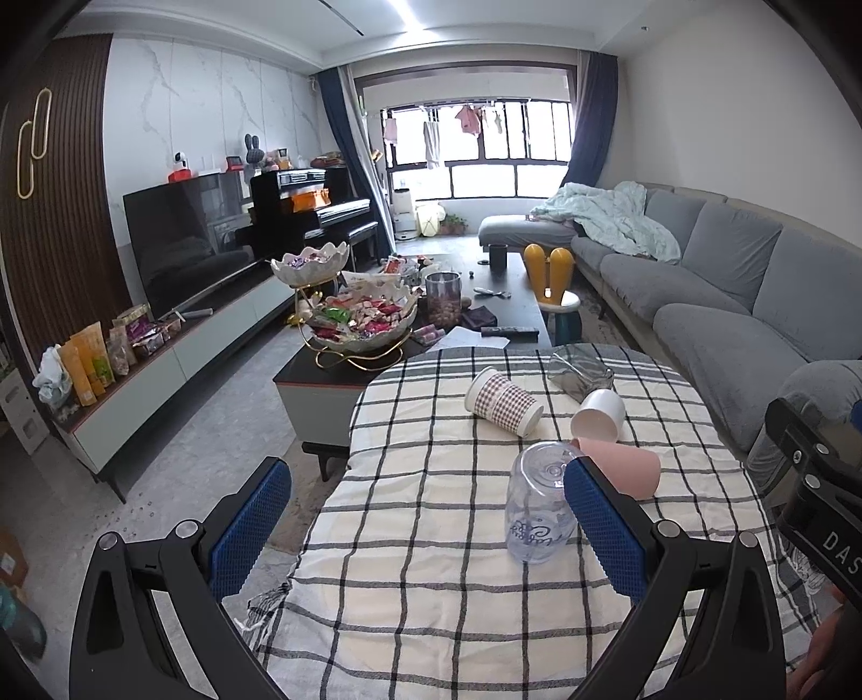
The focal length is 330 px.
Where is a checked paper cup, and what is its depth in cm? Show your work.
Pixel: (495, 399)
Edges: (471, 384), (537, 422)
Span in pixels = sqrt((537 - 471)**2 + (422 - 384)**2) = 76 px
Real span ~ 10.3 cm
Depth = focal length * real span / span in pixels = 330 * 10.3 / 76 = 44.7 cm
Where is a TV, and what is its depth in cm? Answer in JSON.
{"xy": [183, 224], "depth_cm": 140.4}
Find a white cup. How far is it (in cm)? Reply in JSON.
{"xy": [599, 419], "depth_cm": 36.7}
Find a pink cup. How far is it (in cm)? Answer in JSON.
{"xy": [633, 470], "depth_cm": 29.0}
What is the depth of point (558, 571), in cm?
26.2
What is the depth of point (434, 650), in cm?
20.9
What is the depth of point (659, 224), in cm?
171.3
